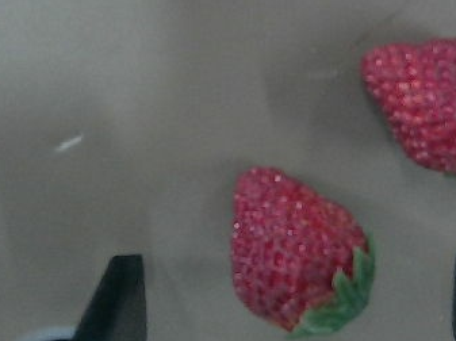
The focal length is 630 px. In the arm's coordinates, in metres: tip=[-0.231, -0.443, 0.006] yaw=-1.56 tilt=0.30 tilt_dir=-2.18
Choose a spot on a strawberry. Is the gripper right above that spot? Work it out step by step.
Strawberry: pixel (302, 255)
Where the gripper would land: (299, 278)
Error right in the picture: about -0.005 m
Error up in the picture: about 0.019 m
Picture right, in the arm's axes = (cos(yaw), sin(yaw)) = (cos(-1.56), sin(-1.56)) = (0.011, -1.000)
Picture up, in the arm's axes = (-sin(yaw), cos(yaw)) = (1.000, 0.011)
Move = error right * picture right + error up * picture up = -0.005 * (0.011, -1.000) + 0.019 * (1.000, 0.011) = (0.019, 0.005) m
Goal = tip + move = (-0.231, -0.443) + (0.019, 0.005) = (-0.212, -0.438) m
Distance to move = sqrt(0.019^2 + 0.005^2) = 0.01965 m
Lined up (within 0.02 m)? 0.01965 < 0.02, so yes
